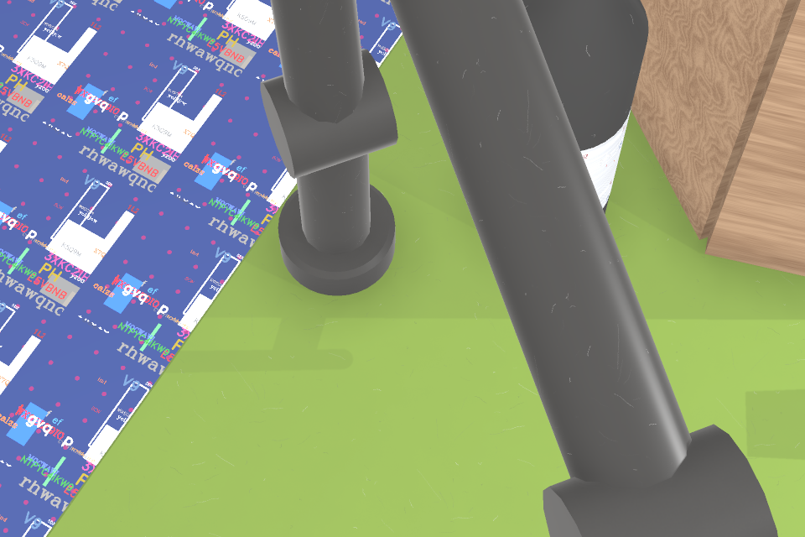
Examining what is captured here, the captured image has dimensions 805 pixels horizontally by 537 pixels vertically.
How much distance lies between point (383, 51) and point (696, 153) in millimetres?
889

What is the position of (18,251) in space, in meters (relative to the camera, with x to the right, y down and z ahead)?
(-0.428, -0.019, 1.895)

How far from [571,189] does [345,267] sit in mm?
555

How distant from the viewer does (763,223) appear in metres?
1.153

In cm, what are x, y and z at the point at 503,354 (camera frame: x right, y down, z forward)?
(7.0, 6.0, 118.2)

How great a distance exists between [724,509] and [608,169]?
539 mm

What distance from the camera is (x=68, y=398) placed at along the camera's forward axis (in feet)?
5.975

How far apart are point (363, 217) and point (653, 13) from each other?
0.241 meters

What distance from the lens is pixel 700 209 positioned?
1.196 metres

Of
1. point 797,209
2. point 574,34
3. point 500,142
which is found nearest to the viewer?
point 500,142

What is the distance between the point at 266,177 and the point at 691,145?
84.4 cm

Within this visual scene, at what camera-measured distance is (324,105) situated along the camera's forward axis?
1.004 m

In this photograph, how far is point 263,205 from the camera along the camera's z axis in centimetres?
192.0

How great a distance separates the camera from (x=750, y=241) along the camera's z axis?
1179 millimetres

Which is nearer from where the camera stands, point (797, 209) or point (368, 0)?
point (797, 209)

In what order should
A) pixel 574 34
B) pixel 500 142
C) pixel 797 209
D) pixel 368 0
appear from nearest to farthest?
1. pixel 500 142
2. pixel 574 34
3. pixel 797 209
4. pixel 368 0

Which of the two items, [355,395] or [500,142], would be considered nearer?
[500,142]

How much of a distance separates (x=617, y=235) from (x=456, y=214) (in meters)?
0.117

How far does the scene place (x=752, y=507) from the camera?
60.9cm

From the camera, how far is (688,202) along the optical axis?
3.986 ft

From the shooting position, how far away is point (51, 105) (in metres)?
1.975

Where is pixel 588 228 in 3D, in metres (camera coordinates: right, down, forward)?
(0.068, -0.015, 0.626)
